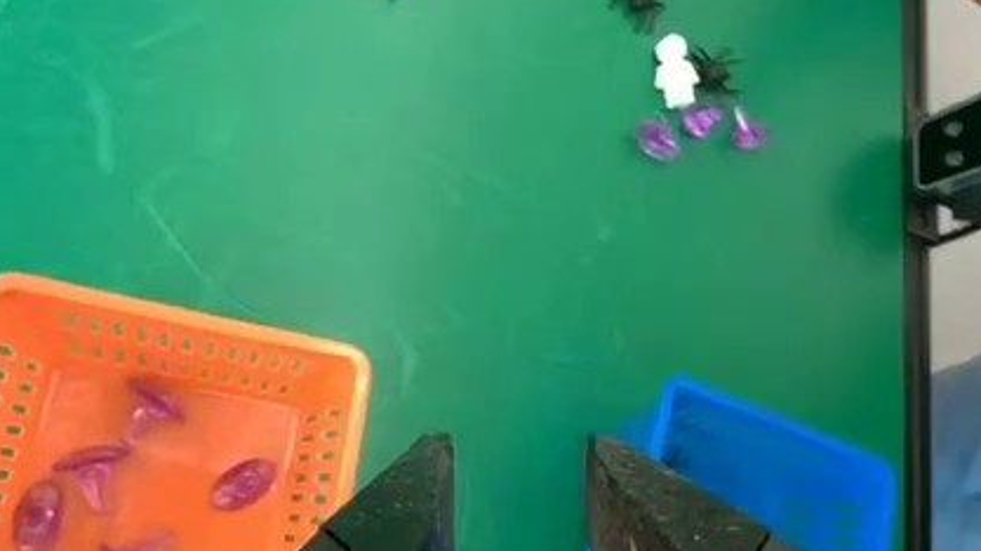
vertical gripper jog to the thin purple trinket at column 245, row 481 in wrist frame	87 millimeters down.
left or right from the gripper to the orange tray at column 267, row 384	Left.
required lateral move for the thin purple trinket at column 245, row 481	Left.
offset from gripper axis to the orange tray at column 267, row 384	75 millimeters left, 51 millimeters down.
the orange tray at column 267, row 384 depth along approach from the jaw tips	145 millimeters.
